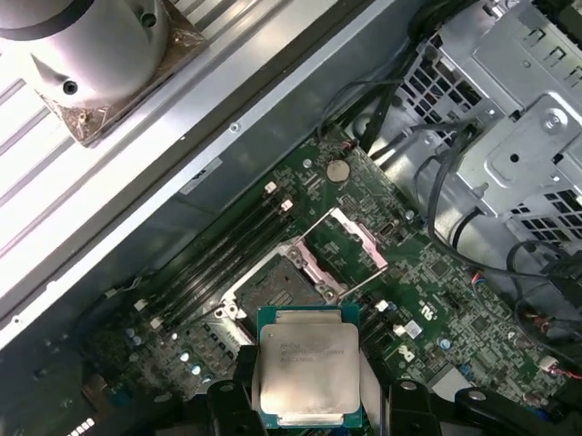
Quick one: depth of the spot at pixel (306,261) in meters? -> 0.308 metres
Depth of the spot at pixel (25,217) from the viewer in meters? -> 0.348 metres
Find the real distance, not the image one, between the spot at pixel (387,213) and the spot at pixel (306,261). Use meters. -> 0.084 metres
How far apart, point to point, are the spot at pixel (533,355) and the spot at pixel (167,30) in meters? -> 0.442 metres
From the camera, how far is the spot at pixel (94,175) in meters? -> 0.350 metres
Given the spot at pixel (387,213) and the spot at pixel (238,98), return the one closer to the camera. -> The spot at pixel (238,98)
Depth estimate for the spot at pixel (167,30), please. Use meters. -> 0.340 metres
